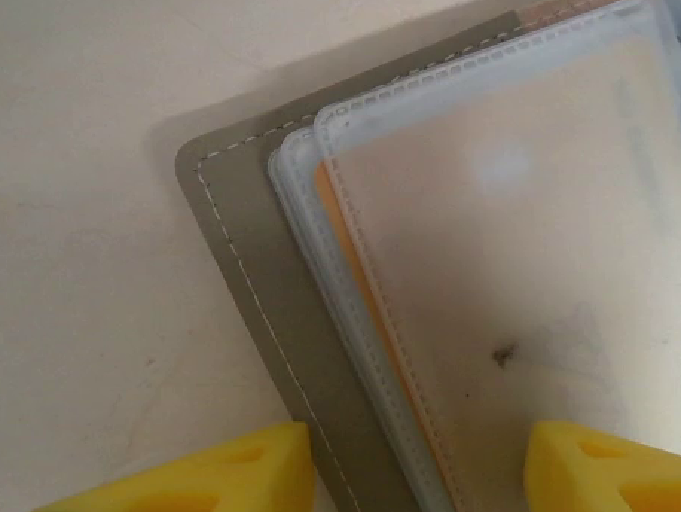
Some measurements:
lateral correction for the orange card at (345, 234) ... Left: 1.3 centimeters
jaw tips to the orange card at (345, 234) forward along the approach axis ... 2.1 centimeters
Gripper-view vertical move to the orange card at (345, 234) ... Up
